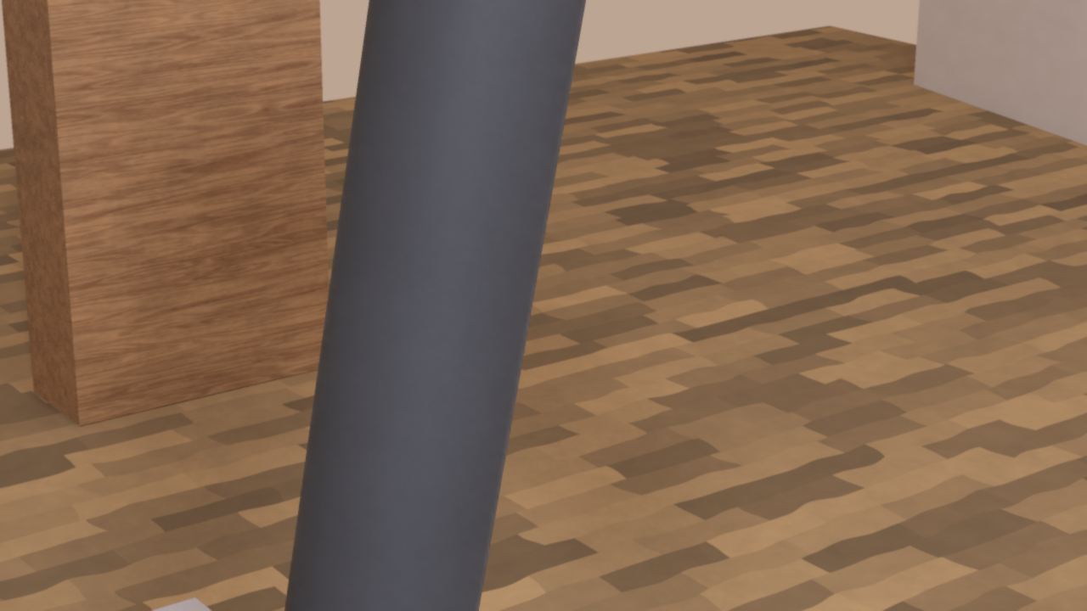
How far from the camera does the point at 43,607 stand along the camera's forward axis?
8.739ft

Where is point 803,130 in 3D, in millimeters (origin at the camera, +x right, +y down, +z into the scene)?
(693, -467, 5252)

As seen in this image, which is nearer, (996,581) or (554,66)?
(554,66)

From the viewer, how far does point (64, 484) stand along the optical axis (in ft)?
10.00

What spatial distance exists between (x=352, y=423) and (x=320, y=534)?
4.5cm

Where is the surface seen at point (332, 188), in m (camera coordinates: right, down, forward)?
(-0.499, -0.276, 4.670)

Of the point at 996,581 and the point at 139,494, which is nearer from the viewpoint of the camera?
the point at 996,581

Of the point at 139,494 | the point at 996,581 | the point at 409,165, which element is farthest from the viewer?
the point at 139,494

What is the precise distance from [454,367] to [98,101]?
2605 millimetres

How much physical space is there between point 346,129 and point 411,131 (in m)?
4.66

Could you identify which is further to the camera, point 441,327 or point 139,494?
point 139,494

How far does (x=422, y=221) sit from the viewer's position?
2.025ft

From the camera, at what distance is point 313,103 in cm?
336.8

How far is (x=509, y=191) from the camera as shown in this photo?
0.62 meters

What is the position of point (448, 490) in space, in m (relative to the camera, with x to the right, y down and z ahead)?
(-0.031, 0.061, 0.653)

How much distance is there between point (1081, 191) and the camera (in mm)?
4692

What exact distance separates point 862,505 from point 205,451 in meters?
1.04

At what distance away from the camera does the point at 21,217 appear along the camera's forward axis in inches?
129.67

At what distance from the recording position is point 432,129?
60.8 cm

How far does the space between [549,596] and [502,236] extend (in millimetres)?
2121

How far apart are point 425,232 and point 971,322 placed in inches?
129.36

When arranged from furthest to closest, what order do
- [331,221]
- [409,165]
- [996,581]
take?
[331,221]
[996,581]
[409,165]

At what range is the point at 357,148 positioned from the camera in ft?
2.06
